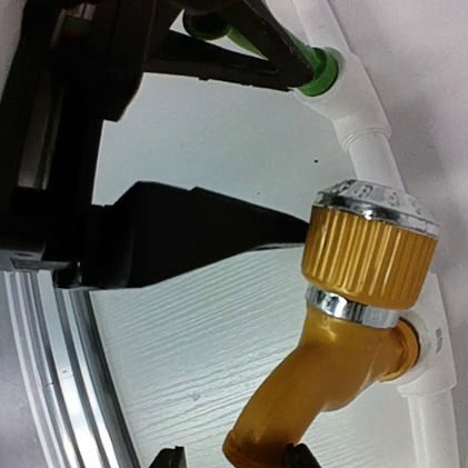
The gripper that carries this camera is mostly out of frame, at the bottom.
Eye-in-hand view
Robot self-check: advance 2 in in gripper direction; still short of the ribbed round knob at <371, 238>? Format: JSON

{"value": false}

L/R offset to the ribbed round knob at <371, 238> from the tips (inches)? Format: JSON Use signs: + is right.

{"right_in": 1.2}

